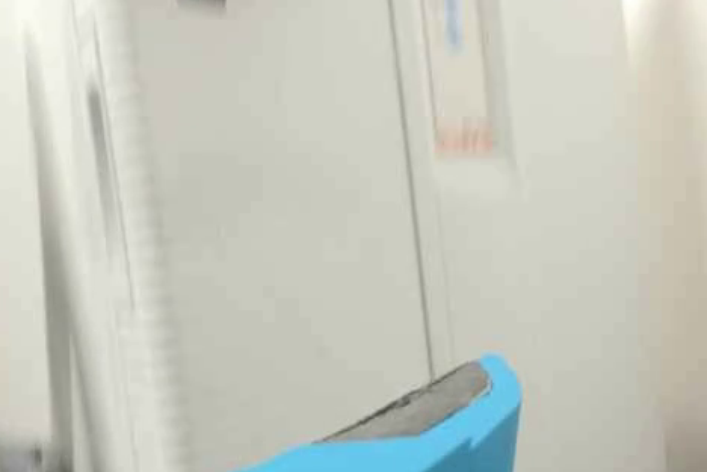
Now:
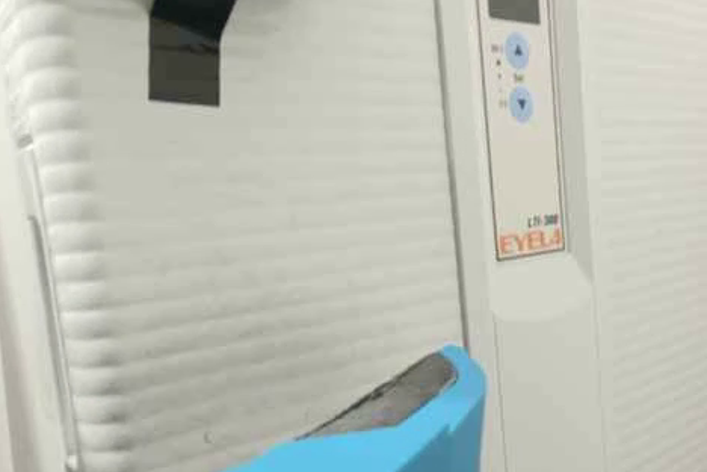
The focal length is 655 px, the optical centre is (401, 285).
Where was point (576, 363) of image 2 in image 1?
[505, 247]
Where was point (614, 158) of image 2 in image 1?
[532, 91]
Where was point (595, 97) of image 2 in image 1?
[515, 42]
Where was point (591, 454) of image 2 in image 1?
[520, 323]
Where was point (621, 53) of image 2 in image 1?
[535, 11]
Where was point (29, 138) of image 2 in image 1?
[93, 31]
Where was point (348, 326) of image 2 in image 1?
[320, 186]
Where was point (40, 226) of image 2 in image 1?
[99, 93]
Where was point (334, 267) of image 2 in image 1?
[310, 140]
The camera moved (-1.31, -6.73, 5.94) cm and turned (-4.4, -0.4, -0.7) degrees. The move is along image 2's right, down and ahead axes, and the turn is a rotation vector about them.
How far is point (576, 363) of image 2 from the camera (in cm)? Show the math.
In image 1: (505, 247)
Lens distortion: small
Without the rotation = (505, 247) rotated by (4.4, 0.4, 0.7) degrees = (511, 197)
Parallax in y = 197 - 363 = -166 px
Pixels from centre = 197 - 285 = -88 px
Depth = (focal length * move down - pixels from centre * move ahead) / parallax = (655 * (-6.73) - (-88) * 5.94) / (-166) = (-4408.15 - (-522.72)) / (-166) = -3885.43 / (-166) = 23.4 cm
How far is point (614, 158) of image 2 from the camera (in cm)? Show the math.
In image 1: (532, 91)
Lens distortion: small
Without the rotation = (532, 91) rotated by (4.4, 0.4, 0.7) degrees = (543, 36)
Parallax in y = 36 - 158 = -122 px
Pixels from centre = 36 - 285 = -249 px
Depth = (focal length * move down - pixels from centre * move ahead) / parallax = (655 * (-6.73) - (-249) * 5.94) / (-122) = (-4408.15 - (-1479.06)) / (-122) = -2929.09 / (-122) = 24.0 cm
